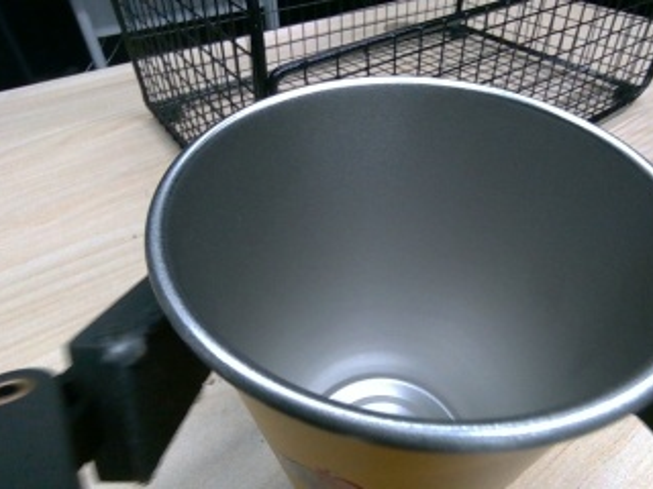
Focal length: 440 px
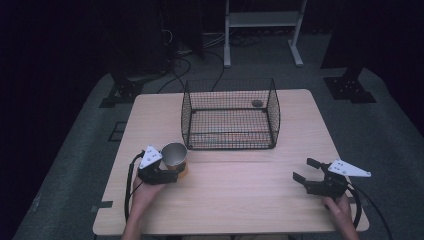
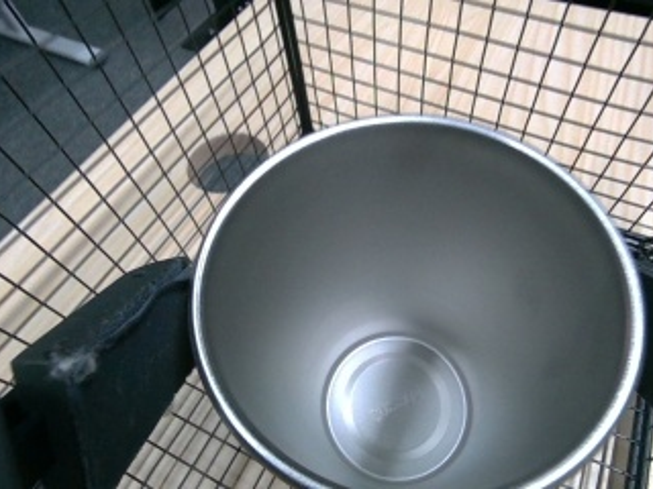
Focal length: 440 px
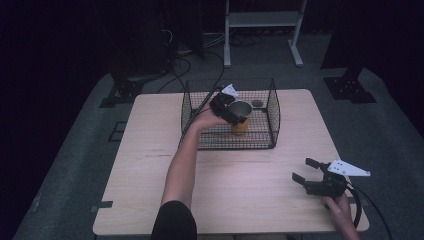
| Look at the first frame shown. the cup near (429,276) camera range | 11.6 centimetres |
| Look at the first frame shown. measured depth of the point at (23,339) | 19.4 centimetres |
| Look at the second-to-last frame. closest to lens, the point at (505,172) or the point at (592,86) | The point at (505,172) |
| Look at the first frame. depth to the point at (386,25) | 48.5 centimetres |
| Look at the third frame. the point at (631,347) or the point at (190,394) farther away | The point at (190,394) |
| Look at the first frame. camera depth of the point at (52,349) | 19.0 centimetres |
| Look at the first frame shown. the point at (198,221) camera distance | 7.7 centimetres |
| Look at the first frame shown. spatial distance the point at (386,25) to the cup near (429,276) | 44.8 centimetres |
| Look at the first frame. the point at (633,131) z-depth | 30.0 centimetres |
